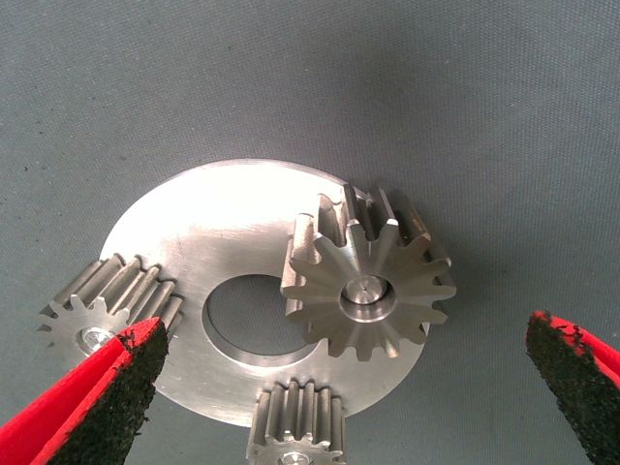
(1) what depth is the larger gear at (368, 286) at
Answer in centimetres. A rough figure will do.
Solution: approx. 11 cm
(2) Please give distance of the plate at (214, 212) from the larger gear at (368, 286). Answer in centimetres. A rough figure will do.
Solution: approx. 6 cm
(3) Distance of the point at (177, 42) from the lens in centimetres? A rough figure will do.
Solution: approx. 11 cm
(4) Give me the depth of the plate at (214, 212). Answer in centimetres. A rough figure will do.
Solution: approx. 13 cm
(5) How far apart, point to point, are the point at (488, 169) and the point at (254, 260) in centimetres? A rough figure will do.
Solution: approx. 9 cm
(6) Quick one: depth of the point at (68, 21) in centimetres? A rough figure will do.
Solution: approx. 11 cm
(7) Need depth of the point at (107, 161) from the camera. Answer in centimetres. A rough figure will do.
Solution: approx. 13 cm
